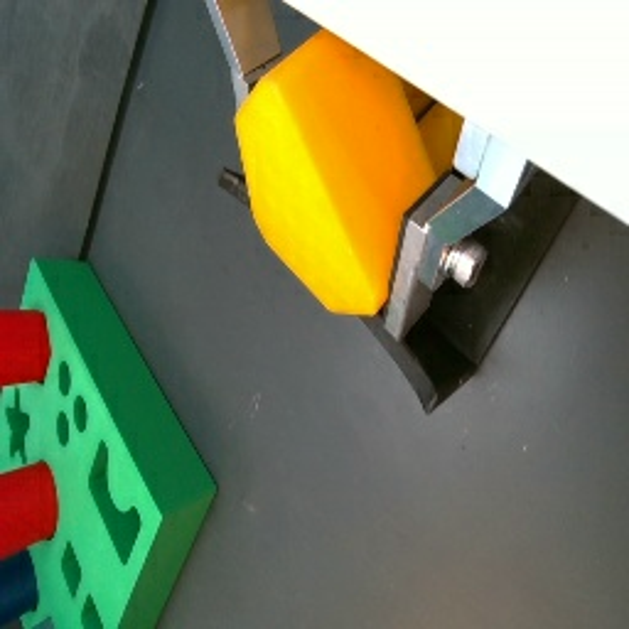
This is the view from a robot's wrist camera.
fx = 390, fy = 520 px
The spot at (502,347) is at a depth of 18 centimeters.
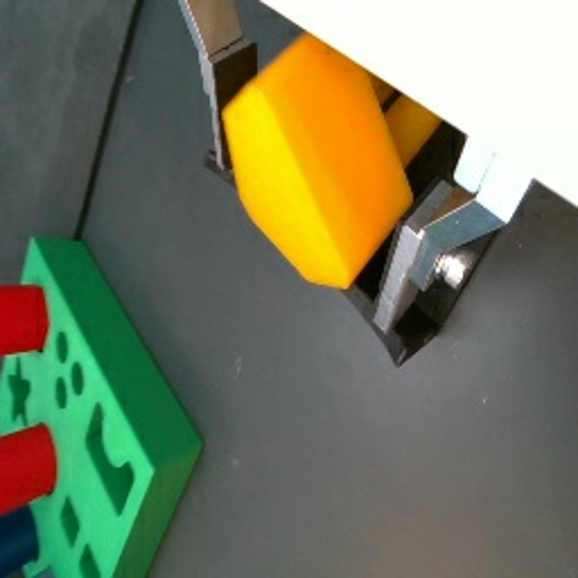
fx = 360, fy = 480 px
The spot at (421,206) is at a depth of 10 centimeters.
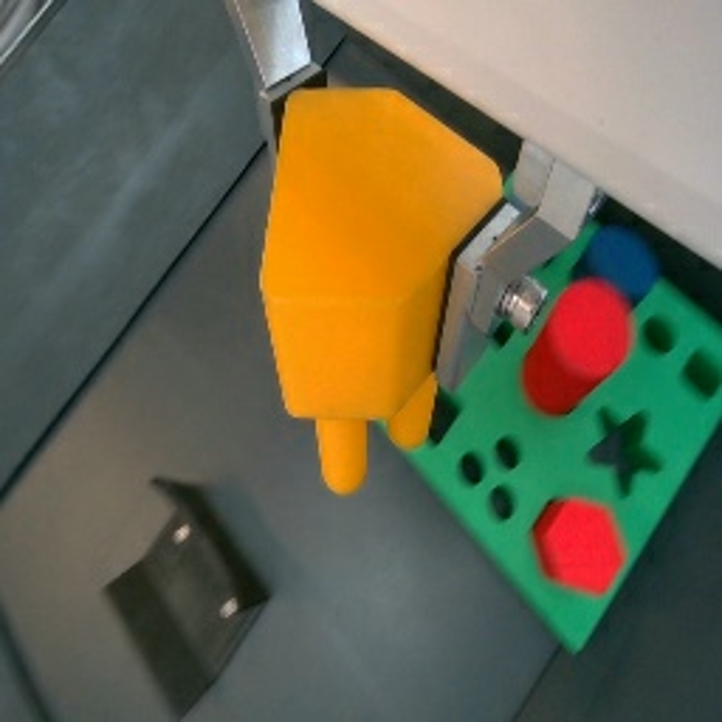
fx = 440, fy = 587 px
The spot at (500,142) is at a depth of 46 centimeters.
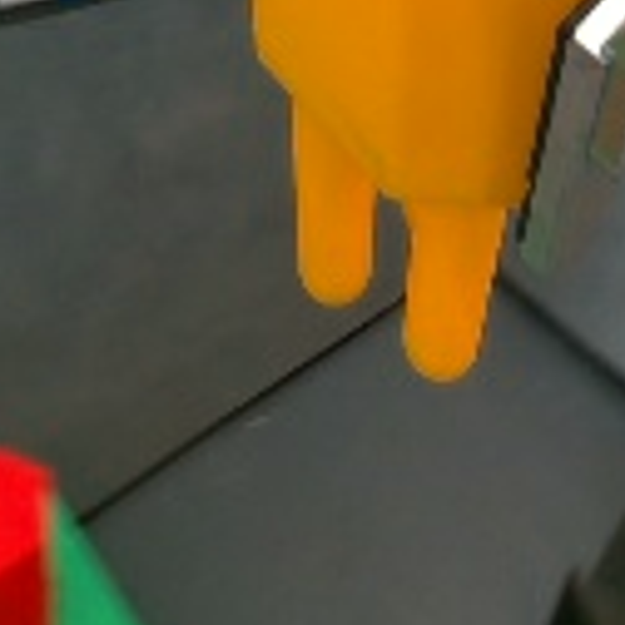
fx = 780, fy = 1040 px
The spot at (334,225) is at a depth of 18 centimeters.
